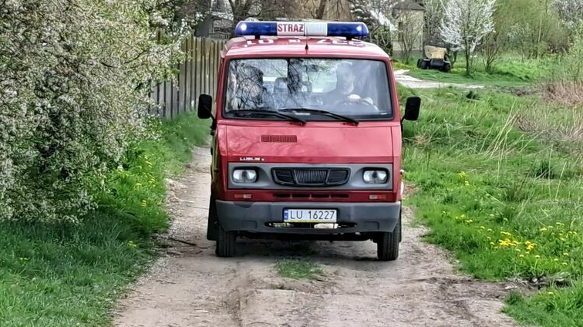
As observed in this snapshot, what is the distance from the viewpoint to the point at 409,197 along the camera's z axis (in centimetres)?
1376

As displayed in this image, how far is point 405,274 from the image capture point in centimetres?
886

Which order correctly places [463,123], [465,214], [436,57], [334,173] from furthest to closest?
[436,57] → [463,123] → [465,214] → [334,173]

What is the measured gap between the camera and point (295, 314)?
6930 mm

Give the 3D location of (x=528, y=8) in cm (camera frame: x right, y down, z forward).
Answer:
(1512, -986, 5643)

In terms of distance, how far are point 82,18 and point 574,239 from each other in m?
5.68

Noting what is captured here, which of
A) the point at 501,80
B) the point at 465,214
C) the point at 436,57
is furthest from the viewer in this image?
the point at 436,57

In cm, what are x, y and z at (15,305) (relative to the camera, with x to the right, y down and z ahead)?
(-195, 100, 624)

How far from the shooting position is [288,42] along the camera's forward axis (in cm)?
993

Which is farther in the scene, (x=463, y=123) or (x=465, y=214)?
(x=463, y=123)

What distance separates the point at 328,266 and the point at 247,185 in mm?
1166

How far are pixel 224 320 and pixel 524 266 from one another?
3.36 m

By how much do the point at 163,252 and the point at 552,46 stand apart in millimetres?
47560

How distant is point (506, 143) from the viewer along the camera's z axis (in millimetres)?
17666

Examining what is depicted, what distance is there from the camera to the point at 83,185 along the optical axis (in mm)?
8738

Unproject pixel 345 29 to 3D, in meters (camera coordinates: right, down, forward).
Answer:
(0.64, -1.57, 10.35)

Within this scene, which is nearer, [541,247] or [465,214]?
[541,247]

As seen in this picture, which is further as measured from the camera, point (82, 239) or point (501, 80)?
point (501, 80)

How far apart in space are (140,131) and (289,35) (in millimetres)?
2424

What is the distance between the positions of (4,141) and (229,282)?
7.82 feet

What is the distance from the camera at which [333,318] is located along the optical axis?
6913mm

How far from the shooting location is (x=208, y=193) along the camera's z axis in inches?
541

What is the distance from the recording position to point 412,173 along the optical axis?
15616 millimetres
